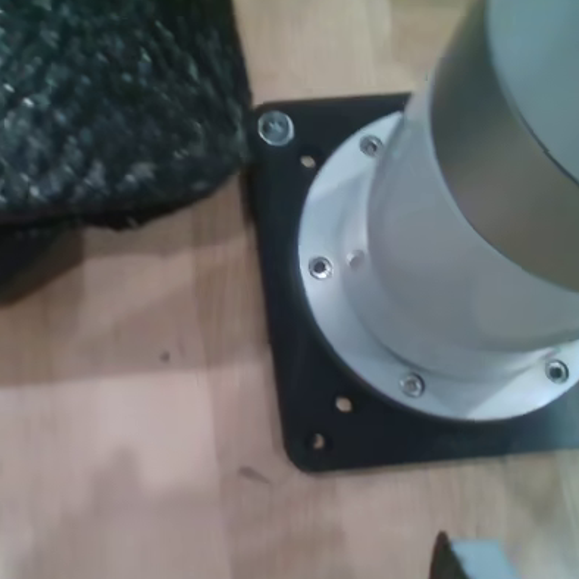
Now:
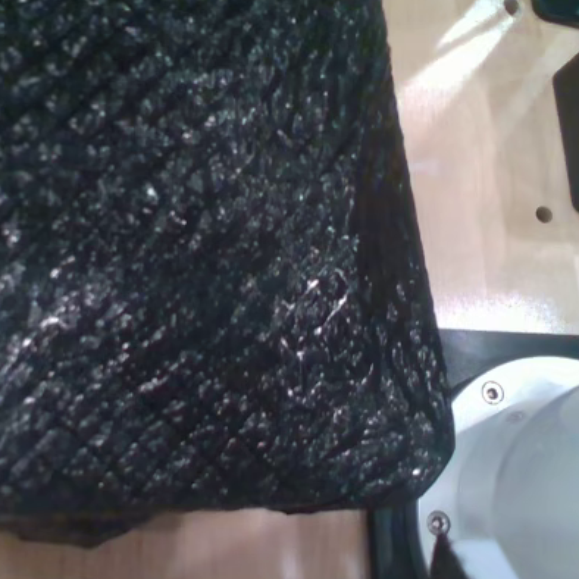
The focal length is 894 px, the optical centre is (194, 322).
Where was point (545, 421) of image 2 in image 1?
[409, 155]
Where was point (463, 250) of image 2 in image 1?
[348, 26]
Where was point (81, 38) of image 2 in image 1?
out of view
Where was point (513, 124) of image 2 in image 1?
out of view
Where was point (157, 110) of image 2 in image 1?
out of view
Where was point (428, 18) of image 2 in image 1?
out of view
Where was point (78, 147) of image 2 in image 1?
out of view
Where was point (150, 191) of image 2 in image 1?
out of view
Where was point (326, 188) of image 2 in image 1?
out of view
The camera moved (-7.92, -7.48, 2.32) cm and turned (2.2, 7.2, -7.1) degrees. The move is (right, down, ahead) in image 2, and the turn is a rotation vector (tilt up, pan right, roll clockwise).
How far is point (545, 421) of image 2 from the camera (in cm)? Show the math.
In image 1: (409, 155)
Lens distortion: small
With the camera's turn undone = (409, 155) rotated by (-2.2, -7.2, 7.1) degrees = (309, 214)
Shift in x = 309 − 545 = -236 px
Pixels from centre = 309 − 194 = 115 px
Depth = (focal length × move right − pixels from centre × move ahead) / shift = (894 × (-7.92) − 115 × 2.32) / (-236) = (-7080.48 − 266.8) / (-236) = -7347.28 / (-236) = 31.1 cm
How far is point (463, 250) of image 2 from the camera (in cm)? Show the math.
In image 1: (348, 26)
Lens distortion: small
With the camera's turn undone = (348, 26) rotated by (-2.2, -7.2, 7.1) degrees = (266, 82)
Shift in x = 266 − 463 = -197 px
Pixels from centre = 266 − 194 = 72 px
Depth = (focal length × move right − pixels from centre × move ahead) / shift = (894 × (-7.92) − 72 × 2.32) / (-197) = (-7080.48 − 167.04) / (-197) = -7247.52 / (-197) = 36.8 cm
